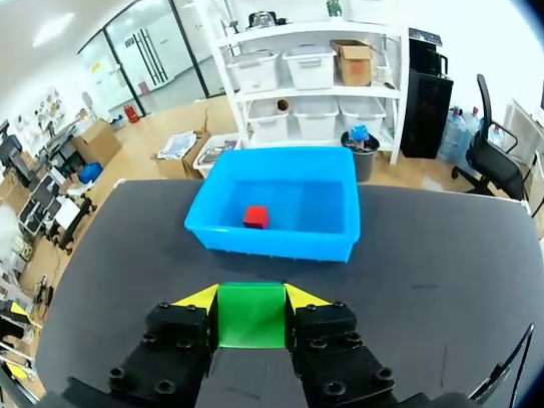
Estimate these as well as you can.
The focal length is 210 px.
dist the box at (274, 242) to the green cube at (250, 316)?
161 mm

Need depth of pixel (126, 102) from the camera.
3175 mm

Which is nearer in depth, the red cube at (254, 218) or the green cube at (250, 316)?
the green cube

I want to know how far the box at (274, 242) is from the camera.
252 mm

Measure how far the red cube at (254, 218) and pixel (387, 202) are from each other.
218 mm

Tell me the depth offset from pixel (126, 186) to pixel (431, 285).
-285 mm

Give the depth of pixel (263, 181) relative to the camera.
392 mm

